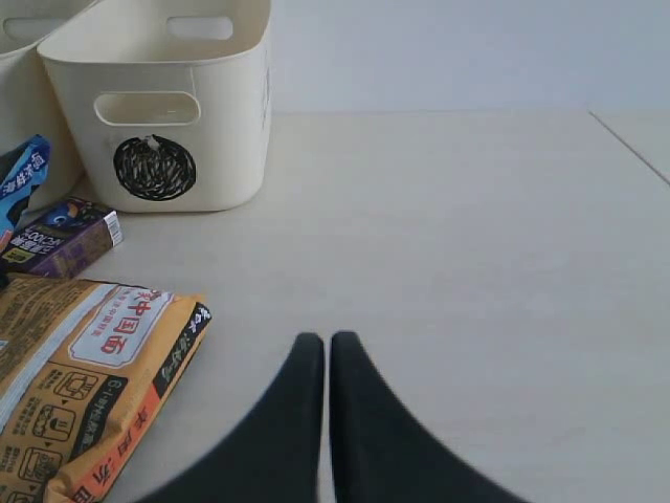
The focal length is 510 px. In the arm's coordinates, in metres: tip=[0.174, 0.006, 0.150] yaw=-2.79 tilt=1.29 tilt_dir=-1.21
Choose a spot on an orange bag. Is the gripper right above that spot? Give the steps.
Orange bag: pixel (73, 389)
Where the gripper would land: below the image
Error right in the image ≈ -0.134 m
Error up in the image ≈ 0.088 m
Image right, in the arm's axes = (cos(yaw), sin(yaw)) = (cos(-2.79), sin(-2.79)) = (-0.939, -0.344)
Image up, in the arm's axes = (-sin(yaw), cos(yaw)) = (0.344, -0.939)
Move = error right × image right + error up × image up = -0.134 × (-0.939, -0.344) + 0.088 × (0.344, -0.939) = (0.156, -0.037) m
New position = tip + move = (0.174, 0.006) + (0.156, -0.037) = (0.330, -0.031) m
Length of the move = √(0.156² + (-0.037)²) = 0.160 m
Lined up (within 0.02 m)? 0.160 ≥ 0.02, so no
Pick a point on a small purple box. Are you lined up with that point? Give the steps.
Small purple box: pixel (68, 236)
Where the gripper would land: below the image
Error right in the image ≈ -0.204 m
Error up in the image ≈ 0.241 m
Image right, in the arm's axes = (cos(yaw), sin(yaw)) = (cos(-2.79), sin(-2.79)) = (-0.939, -0.344)
Image up, in the arm's axes = (-sin(yaw), cos(yaw)) = (0.344, -0.939)
Move = error right × image right + error up × image up = -0.204 × (-0.939, -0.344) + 0.241 × (0.344, -0.939) = (0.274, -0.156) m
New position = tip + move = (0.174, 0.006) + (0.274, -0.156) = (0.448, -0.150) m
Length of the move = √(0.274² + (-0.156)²) = 0.315 m
Lined up (within 0.02 m)? 0.315 ≥ 0.02, so no
